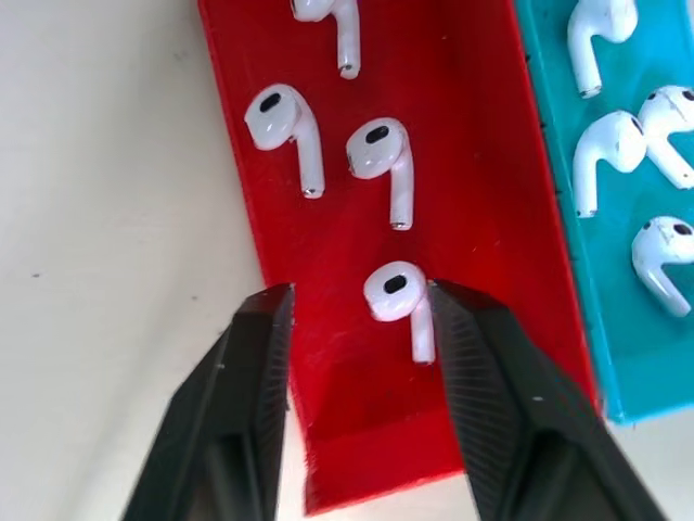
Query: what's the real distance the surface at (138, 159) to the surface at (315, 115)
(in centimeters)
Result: 5.5
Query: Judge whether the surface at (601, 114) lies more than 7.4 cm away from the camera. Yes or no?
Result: yes
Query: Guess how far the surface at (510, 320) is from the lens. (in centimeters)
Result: 7.3
